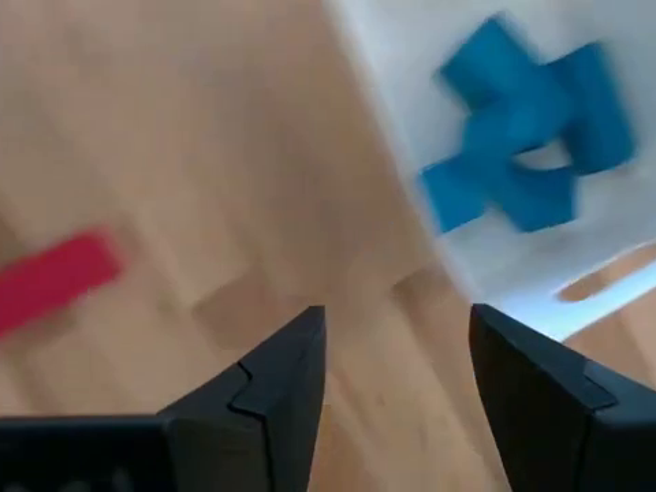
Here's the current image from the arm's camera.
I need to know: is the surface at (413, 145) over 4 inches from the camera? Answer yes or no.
Yes

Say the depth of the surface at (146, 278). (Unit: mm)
About 222 millimeters

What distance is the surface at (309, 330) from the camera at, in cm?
About 9.1 centimeters

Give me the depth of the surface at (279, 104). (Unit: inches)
About 8.8 inches

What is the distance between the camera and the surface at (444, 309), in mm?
About 242 millimeters

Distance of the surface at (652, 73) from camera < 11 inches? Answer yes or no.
Yes

